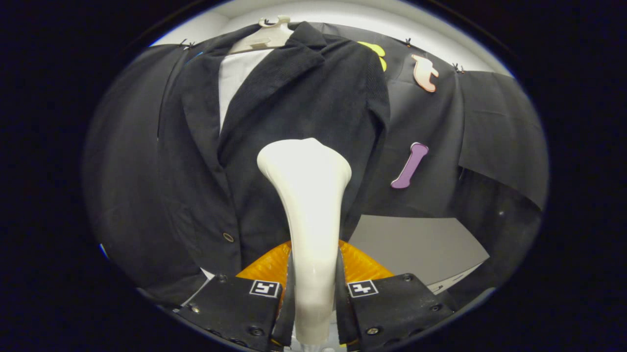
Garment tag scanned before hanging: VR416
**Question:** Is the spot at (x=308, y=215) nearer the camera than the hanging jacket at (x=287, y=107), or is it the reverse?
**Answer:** the spot at (x=308, y=215)

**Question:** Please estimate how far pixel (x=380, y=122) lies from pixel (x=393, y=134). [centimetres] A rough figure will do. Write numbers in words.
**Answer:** fifty-four centimetres

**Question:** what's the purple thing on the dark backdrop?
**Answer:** a letter-shaped piece, like an I

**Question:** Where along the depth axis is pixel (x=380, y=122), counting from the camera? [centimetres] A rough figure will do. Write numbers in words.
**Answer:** twenty centimetres

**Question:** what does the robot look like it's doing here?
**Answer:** It seems to be working on a hung-up dark jacket with a white handheld tool, possibly steaming it.

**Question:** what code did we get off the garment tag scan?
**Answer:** The garment tag scanned as VR416.

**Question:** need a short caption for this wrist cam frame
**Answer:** A gripper holds a smooth white tool in front of a dark blazer on a hanger.

